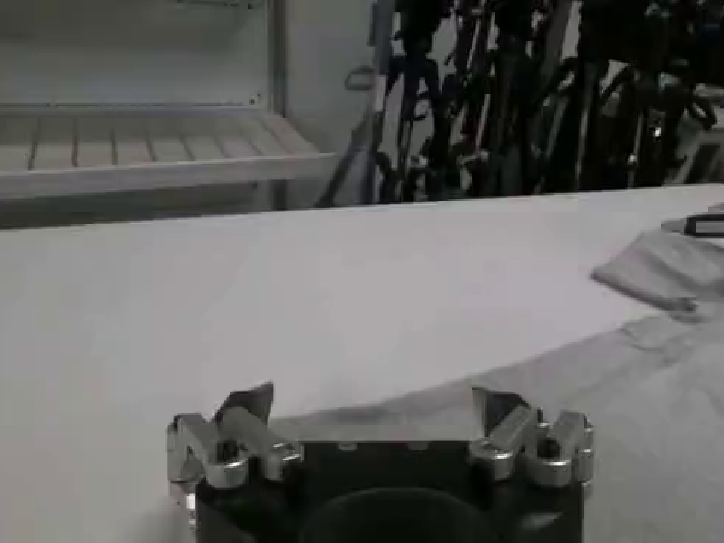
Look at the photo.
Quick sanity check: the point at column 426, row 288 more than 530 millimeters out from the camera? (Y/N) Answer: N
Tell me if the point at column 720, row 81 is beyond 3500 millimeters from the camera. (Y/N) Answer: N
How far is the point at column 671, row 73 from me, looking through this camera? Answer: I'd estimate 1412 millimeters.
